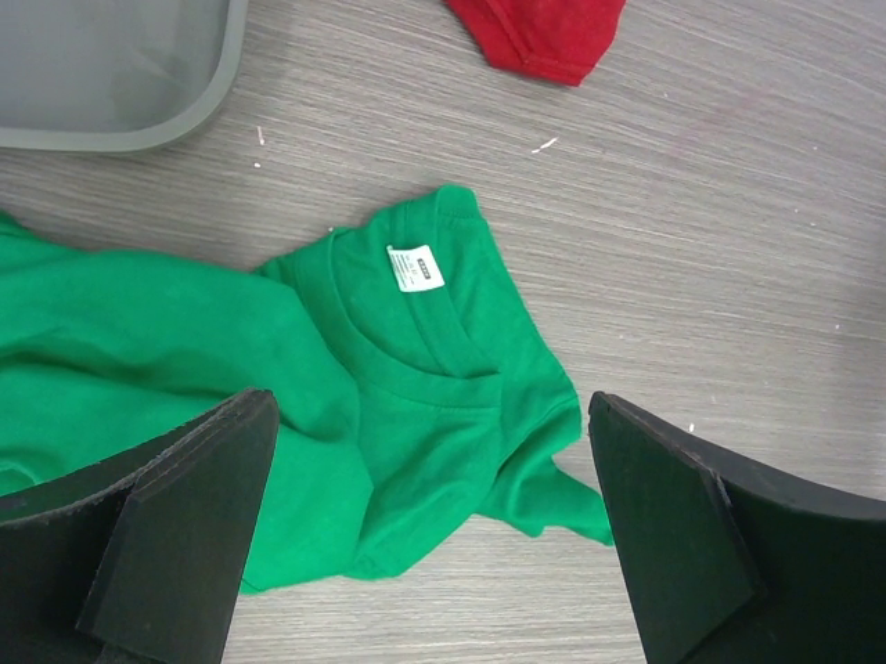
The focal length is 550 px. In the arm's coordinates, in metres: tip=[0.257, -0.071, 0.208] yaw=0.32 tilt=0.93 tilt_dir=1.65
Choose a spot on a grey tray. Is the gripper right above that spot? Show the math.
Grey tray: pixel (100, 75)
Spot straight below the gripper: (348, 373)
Offset right in the picture ≈ -0.129 m
Offset up in the picture ≈ 0.162 m
Picture right, in the arm's axes = (cos(yaw), sin(yaw)) = (cos(0.32), sin(0.32)) = (0.949, 0.315)
Picture up, in the arm's axes = (-sin(yaw), cos(yaw)) = (-0.315, 0.949)
Move = offset right × picture right + offset up × picture up = -0.129 × (0.949, 0.315) + 0.162 × (-0.315, 0.949) = (-0.173, 0.113) m
Target = tip + move = (0.257, -0.071) + (-0.173, 0.113) = (0.084, 0.042) m
Length of the move = √((-0.173)² + 0.113²) = 0.207 m
Lined up (within 0.02 m)? 0.207 ≥ 0.02, so no
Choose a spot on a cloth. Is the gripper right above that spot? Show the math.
Cloth: pixel (429, 411)
Spot straight below the gripper: (348, 373)
Offset right in the picture ≈ 0.054 m
Offset up in the picture ≈ -0.025 m
Picture right, in the arm's axes = (cos(yaw), sin(yaw)) = (cos(0.32), sin(0.32)) = (0.949, 0.315)
Picture up, in the arm's axes = (-sin(yaw), cos(yaw)) = (-0.315, 0.949)
Move = offset right × picture right + offset up × picture up = 0.054 × (0.949, 0.315) + (-0.025) × (-0.315, 0.949) = (0.059, -0.007) m
Target = tip + move = (0.257, -0.071) + (0.059, -0.007) = (0.316, -0.078) m
Length of the move = √(0.059² + (-0.007)²) = 0.059 m
Lined up (within 0.02 m)? 0.059 ≥ 0.02, so no
